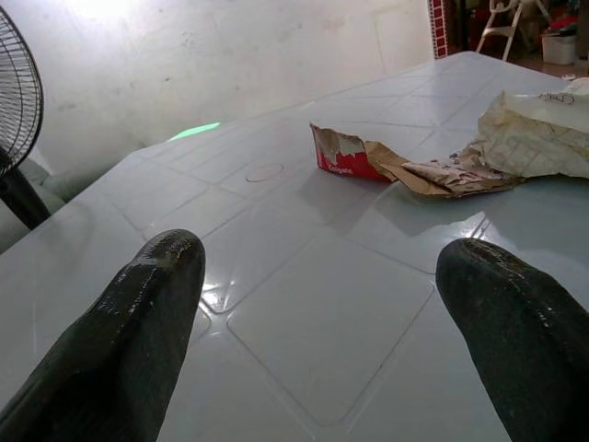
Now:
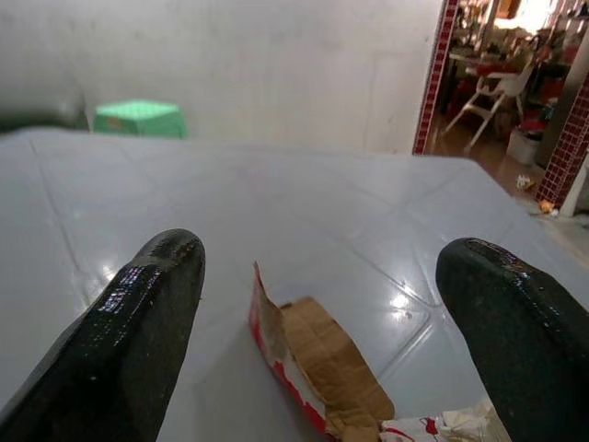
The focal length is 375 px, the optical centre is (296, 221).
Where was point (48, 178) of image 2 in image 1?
[160, 165]
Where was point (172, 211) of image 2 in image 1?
[248, 148]
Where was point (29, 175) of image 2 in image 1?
[148, 168]
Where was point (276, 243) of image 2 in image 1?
hidden
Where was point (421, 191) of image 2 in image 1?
[425, 81]
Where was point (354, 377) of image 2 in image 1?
[382, 150]
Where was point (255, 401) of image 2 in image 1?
[330, 183]
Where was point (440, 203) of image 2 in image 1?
[440, 81]
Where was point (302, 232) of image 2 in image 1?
[339, 127]
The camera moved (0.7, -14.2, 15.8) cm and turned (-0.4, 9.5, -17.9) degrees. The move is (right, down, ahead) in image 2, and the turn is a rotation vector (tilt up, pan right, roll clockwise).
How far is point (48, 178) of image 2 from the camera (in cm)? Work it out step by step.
Match in image 1: (160, 165)
Lens distortion: small
Without the rotation = (160, 165) rotated by (0.4, -9.5, 17.9) degrees = (112, 106)
Parallax in y = 106 - 178 = -72 px
Pixels from centre = 106 - 221 = -115 px
Depth = (focal length * move down - pixels from centre * move ahead) / parallax = (375 * (-14.2) - (-115) * 15.8) / (-72) = (-5325 - (-1817)) / (-72) = -3508 / (-72) = 48.7 cm
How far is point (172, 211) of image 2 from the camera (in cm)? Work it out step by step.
Match in image 1: (248, 148)
Lens distortion: small
Without the rotation = (248, 148) rotated by (0.4, -9.5, 17.9) degrees = (210, 122)
Parallax in y = 122 - 211 = -89 px
Pixels from centre = 122 - 221 = -99 px
Depth = (focal length * move down - pixels from centre * move ahead) / parallax = (375 * (-14.2) - (-99) * 15.8) / (-89) = (-5325 - (-1564.2)) / (-89) = -3760.8 / (-89) = 42.3 cm
